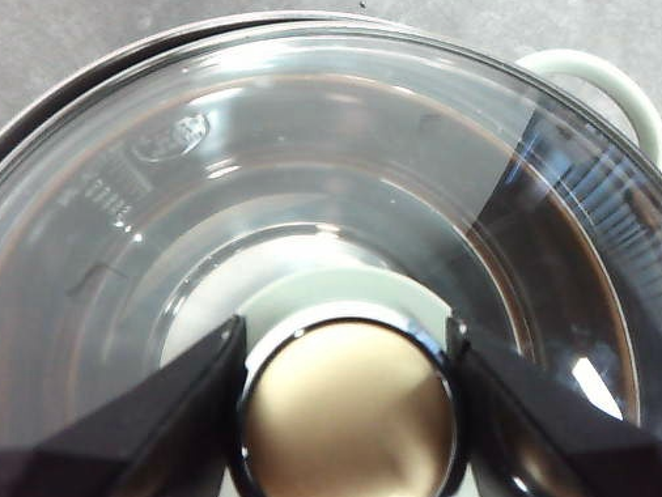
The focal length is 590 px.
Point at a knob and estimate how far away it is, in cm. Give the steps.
Pixel: (349, 424)
Edges: (241, 396), (457, 396)
Size in pixels = 457 - 241 = 216 px
Actual size ~ 3.9 cm
Depth = focal length * actual size / size in pixels = 590 * 3.9 / 216 = 10.7 cm
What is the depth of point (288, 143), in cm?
18.5
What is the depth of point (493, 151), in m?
0.19
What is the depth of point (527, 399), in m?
0.09
